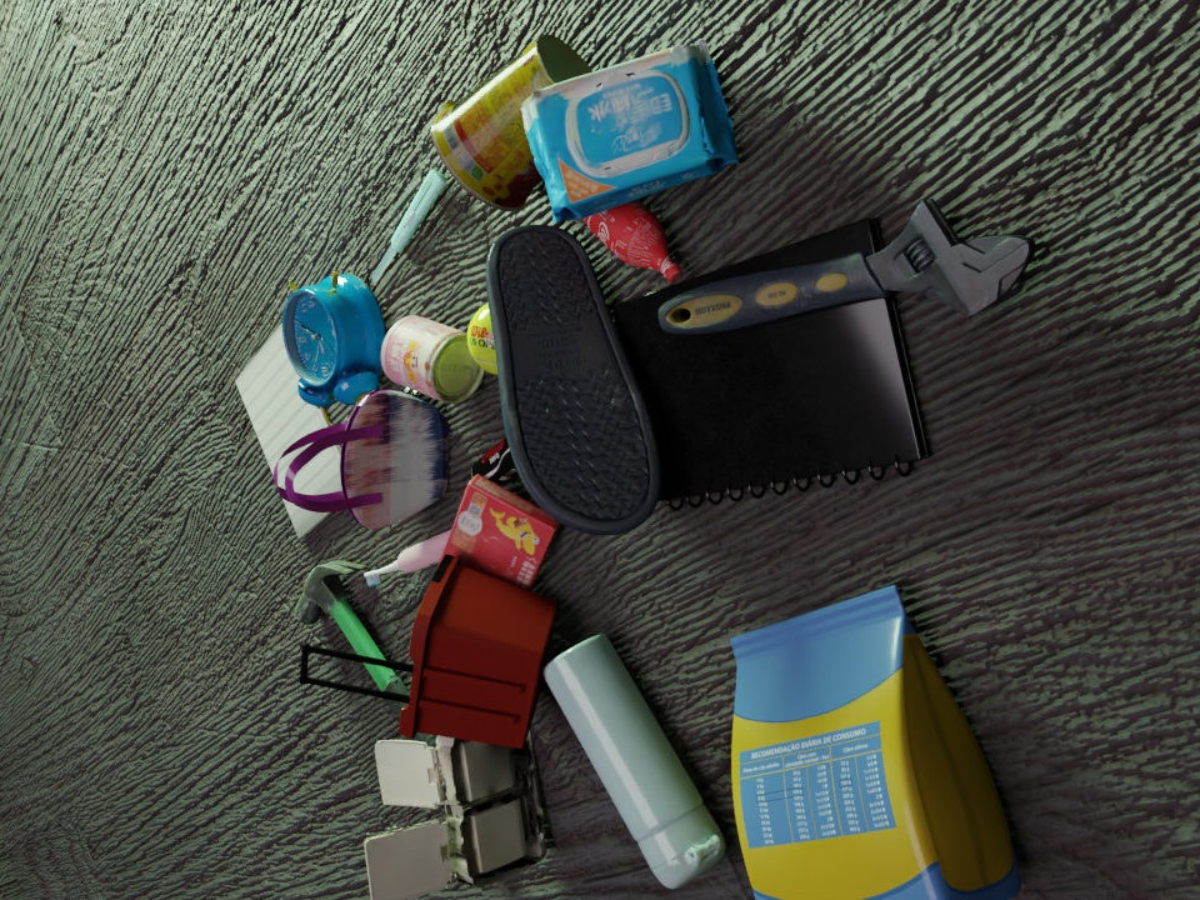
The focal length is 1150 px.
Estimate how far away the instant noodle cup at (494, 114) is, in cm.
90.5
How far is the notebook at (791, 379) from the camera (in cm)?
82.7
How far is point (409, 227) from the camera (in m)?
1.08
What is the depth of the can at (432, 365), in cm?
105.4
